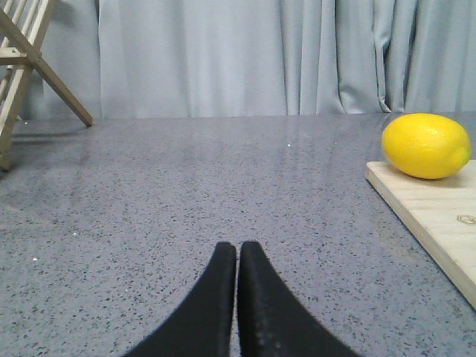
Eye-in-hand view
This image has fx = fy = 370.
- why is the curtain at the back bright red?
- it isn't red, the curtain is a pale grey.
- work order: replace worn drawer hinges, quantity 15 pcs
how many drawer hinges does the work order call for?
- it calls for 15 pcs.
- Tell me whether the lemon at (427, 145) is left or right of the end effector.
- right
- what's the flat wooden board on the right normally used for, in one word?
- cutting
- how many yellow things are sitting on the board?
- just one
- Along the approach direction, how far is the lemon at (427, 145) past the fingertips?
- 22.8 centimetres
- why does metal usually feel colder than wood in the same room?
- metal conducts heat away from your skin faster than wood does.
